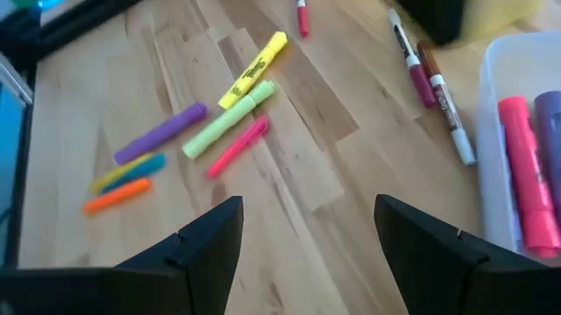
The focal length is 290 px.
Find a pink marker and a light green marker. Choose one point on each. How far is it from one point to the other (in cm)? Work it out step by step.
Pink marker: pixel (540, 228), depth: about 18.2 cm
Light green marker: pixel (195, 147), depth: about 30.0 cm
Offset across the image: about 26.5 cm
Depth offset = 30.0 - 18.2 = 11.8 cm
Total distance = sqrt(offset across the image^2 + depth offset^2) = sqrt(26.5^2 + 11.8^2) = 29.0 cm
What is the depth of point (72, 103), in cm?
43.0
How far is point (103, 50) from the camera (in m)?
0.473
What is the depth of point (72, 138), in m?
0.392
